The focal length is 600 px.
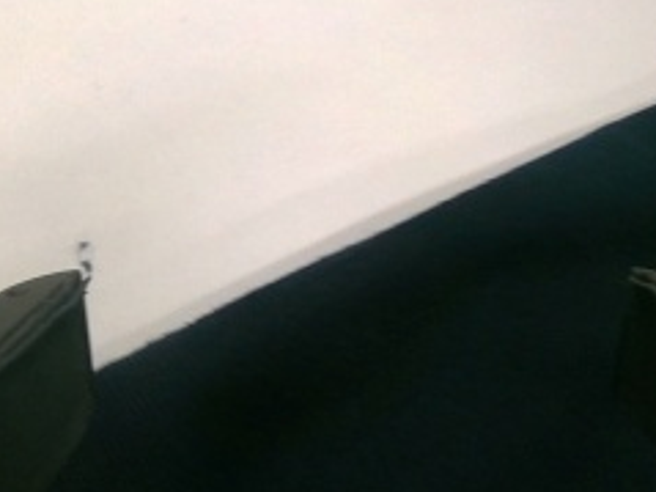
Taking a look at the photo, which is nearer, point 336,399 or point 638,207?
point 336,399

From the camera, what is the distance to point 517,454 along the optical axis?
157 millimetres

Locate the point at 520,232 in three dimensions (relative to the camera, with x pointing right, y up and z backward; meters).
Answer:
(0.063, 0.004, -0.200)

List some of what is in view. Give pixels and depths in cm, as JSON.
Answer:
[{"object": "cloth", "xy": [355, 386], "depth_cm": 15.9}]

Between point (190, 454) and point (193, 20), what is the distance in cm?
17.2

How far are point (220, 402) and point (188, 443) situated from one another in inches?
0.61

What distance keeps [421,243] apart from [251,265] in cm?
5.4

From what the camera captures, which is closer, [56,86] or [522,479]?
[522,479]

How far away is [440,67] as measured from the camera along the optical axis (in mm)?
245

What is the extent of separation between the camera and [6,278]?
0.521 feet

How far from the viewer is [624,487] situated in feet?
0.513

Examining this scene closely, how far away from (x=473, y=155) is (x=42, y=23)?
0.548ft

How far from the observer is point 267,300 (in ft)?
0.553

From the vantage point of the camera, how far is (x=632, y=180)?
0.223m

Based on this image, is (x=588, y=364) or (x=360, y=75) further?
(x=360, y=75)

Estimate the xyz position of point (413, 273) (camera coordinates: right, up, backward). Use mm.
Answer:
(25, -8, -183)

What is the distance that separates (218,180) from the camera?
19.2cm

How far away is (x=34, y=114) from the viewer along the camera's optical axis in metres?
0.192
